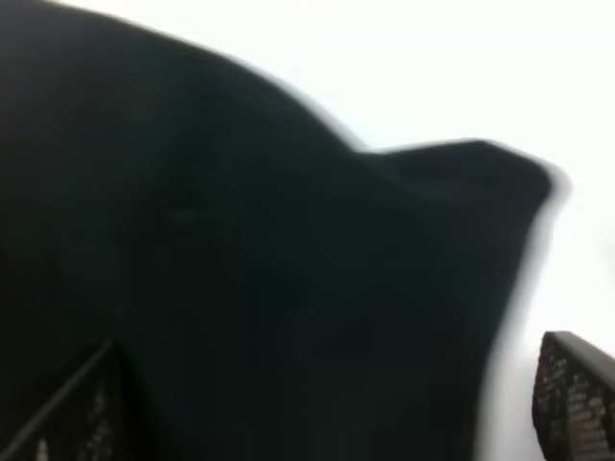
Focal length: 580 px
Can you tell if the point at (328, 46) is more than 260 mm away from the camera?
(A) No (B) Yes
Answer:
(A)
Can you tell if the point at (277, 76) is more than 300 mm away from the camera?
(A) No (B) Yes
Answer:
(A)
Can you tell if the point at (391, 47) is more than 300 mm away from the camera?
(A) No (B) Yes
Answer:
(A)
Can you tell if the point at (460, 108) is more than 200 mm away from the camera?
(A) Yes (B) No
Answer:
(B)
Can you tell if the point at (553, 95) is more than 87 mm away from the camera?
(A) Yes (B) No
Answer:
(A)
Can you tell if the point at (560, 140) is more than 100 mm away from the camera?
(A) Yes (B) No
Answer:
(A)
